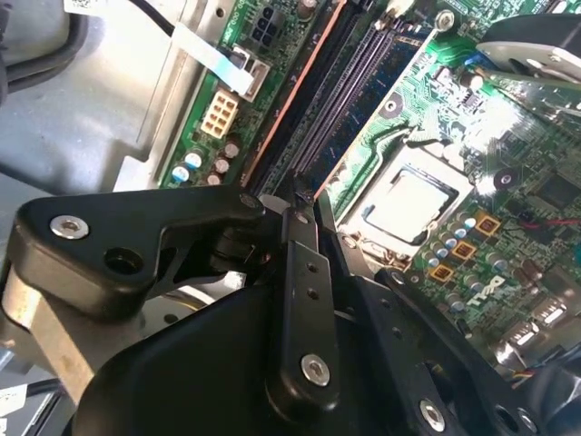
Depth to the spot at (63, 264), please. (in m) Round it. Approximately 0.06 m.
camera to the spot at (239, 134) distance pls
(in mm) Approximately 165 mm.
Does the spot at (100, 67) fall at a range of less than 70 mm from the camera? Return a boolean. False
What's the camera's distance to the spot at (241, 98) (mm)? Approximately 158 mm.
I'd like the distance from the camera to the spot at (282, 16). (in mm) Approximately 146 mm.
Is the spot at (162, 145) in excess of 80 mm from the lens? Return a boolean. True
